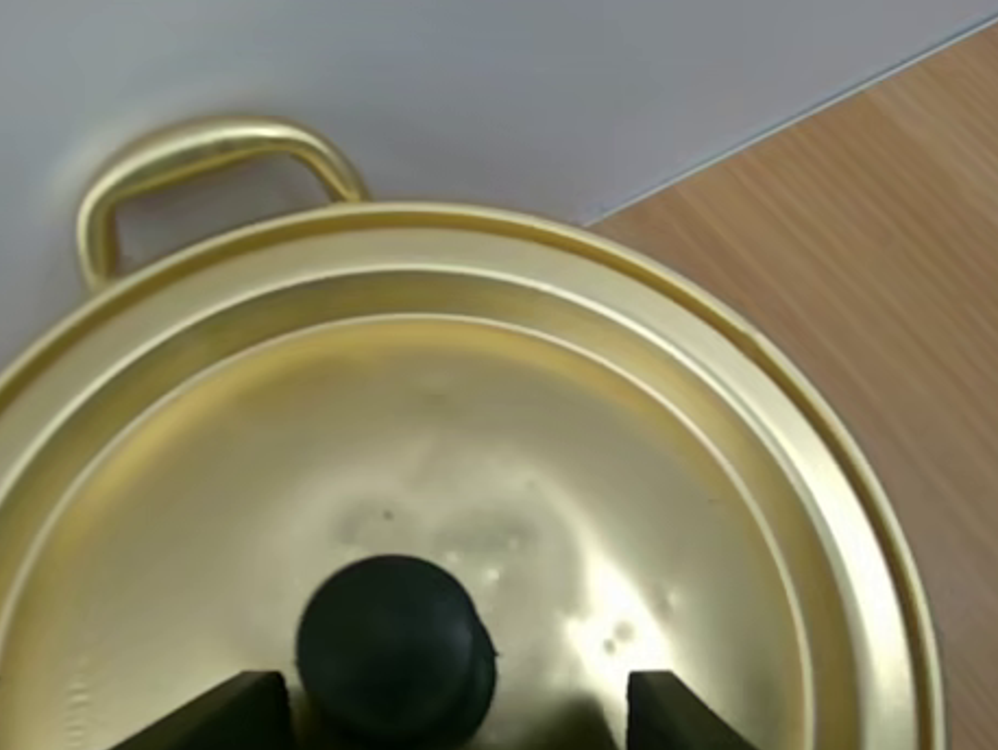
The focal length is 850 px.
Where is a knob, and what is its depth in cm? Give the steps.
Position in the image: (397, 650)
Edges: (313, 700), (481, 620)
Size in the image = sqrt((481 - 313)^2 + (700 - 620)^2) = 186 px
Physical size: about 2.2 cm
Distance from the camera = focal length * physical size / size in the image = 850 * 2.2 / 186 = 10.1 cm
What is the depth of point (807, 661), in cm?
13.2
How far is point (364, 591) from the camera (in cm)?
10.4
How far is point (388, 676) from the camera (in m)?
0.101
